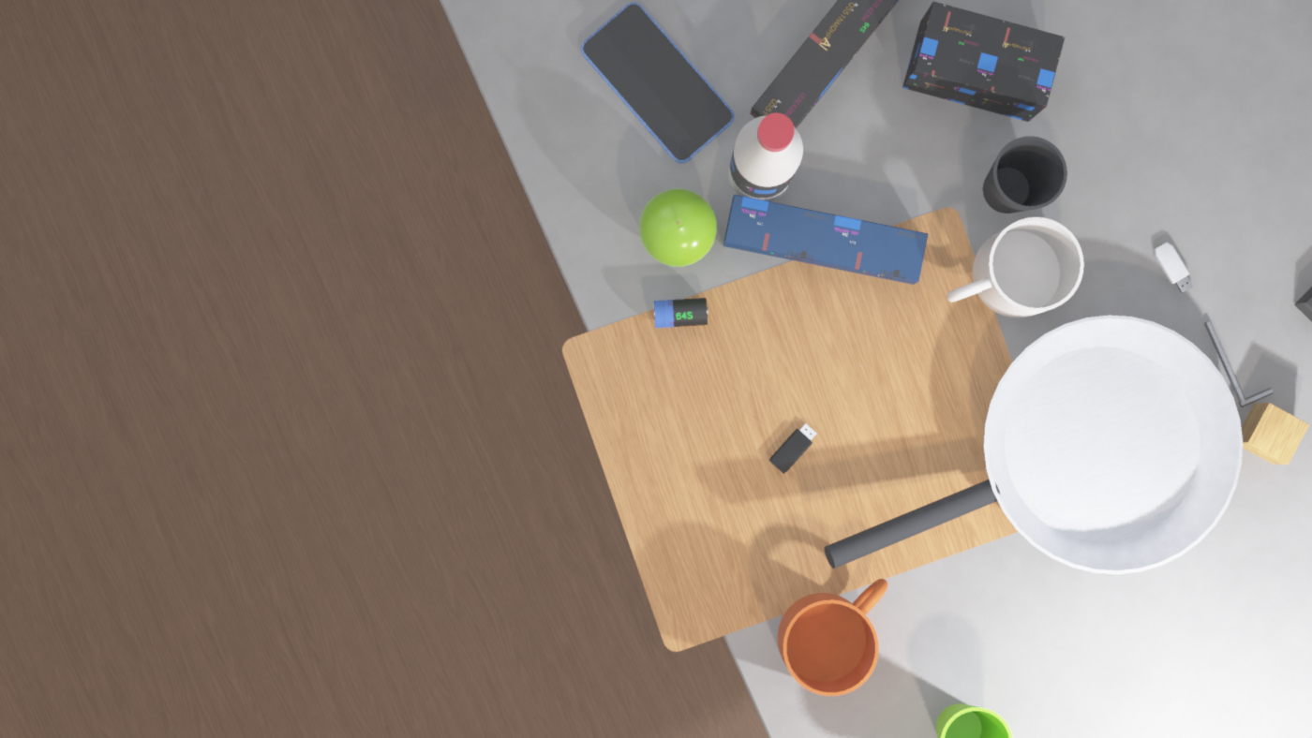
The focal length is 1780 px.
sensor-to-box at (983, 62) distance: 1.63 meters
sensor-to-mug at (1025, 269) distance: 1.70 meters
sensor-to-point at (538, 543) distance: 2.48 meters
